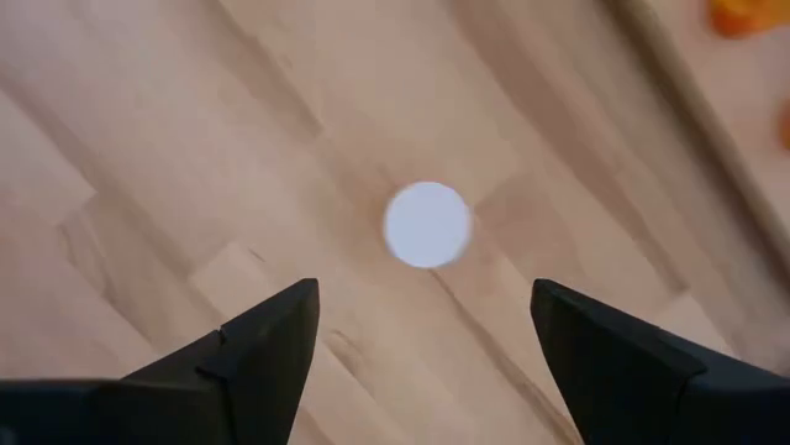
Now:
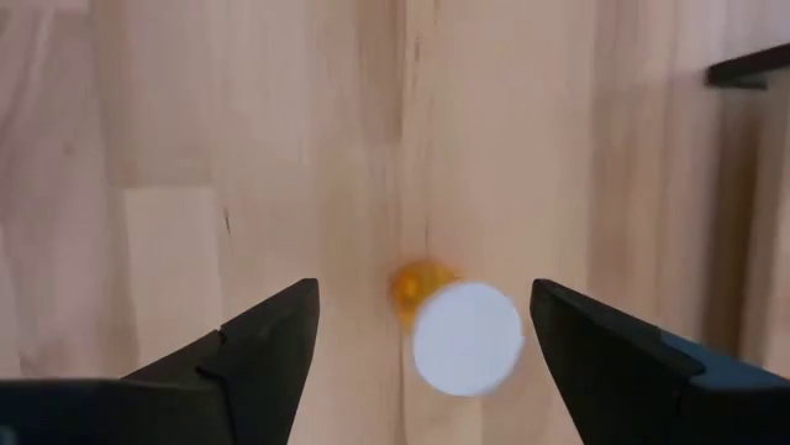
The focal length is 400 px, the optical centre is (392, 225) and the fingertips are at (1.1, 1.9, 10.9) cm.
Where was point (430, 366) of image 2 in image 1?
[406, 249]
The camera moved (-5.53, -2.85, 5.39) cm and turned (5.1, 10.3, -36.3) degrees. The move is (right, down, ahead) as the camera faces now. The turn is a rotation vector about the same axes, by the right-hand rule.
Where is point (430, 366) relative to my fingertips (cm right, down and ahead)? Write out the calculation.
Same point in image 1: (406, 249)
Lens distortion: small
With the camera's turn undone = (406, 249) rotated by (-5.1, -10.3, 36.3) degrees = (310, 265)
Parallax in x = 310 - 430 = -120 px
Pixels from centre = 310 - 392 = -82 px
Depth = (focal length × move right - pixels from centre × move ahead) / parallax = (400 × (-5.53) - (-82) × 5.39) / (-120) = (-2212 - (-441.98)) / (-120) = -1770.02 / (-120) = 14.8 cm
Right of the camera = (x - centre x) × depth / focal length = (430 - 392) × 14.8 / 400 = 1.4 cm
Down from the camera = (y - centre y) × depth / focal length = (366 - 225) × 14.8 / 400 = 5.2 cm
From the fingertips = (right, down, depth) - fingertips = (1.4, 5.2, 14.8) - (1.1, 1.9, 10.9) = (0.3, 3.3, 3.9) cm
Between the fingers? no
